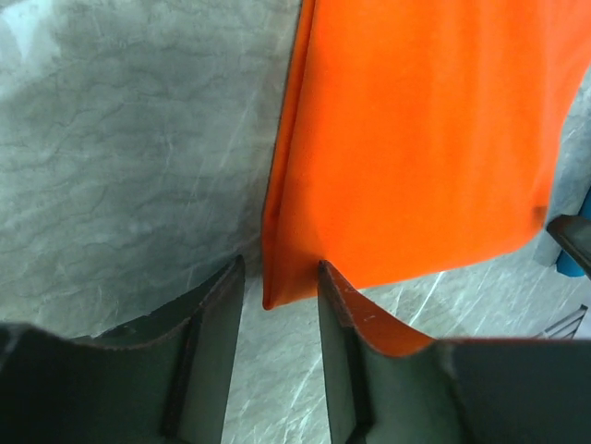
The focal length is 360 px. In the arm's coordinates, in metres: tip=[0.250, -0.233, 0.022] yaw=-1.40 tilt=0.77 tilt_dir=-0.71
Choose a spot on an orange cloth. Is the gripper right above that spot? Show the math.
Orange cloth: at (426, 108)
Going straight down, the gripper lands at: (278, 266)
Gap right in the image ≈ 0.074 m
Gap up in the image ≈ 0.059 m
Image right, in the arm's axes = (cos(yaw), sin(yaw)) = (cos(-1.40), sin(-1.40)) = (0.170, -0.985)
Image up, in the arm's axes = (-sin(yaw), cos(yaw)) = (0.985, 0.170)
Move = gap right · image right + gap up · image up = 0.074 · (0.170, -0.985) + 0.059 · (0.985, 0.170) = (0.071, -0.063) m
Target = tip + move = (0.250, -0.233) + (0.071, -0.063) = (0.321, -0.296) m
Length of the move = √(0.071² + (-0.063)²) = 0.095 m
Lined up (within 0.02 m)? 0.095 ≥ 0.02, so no
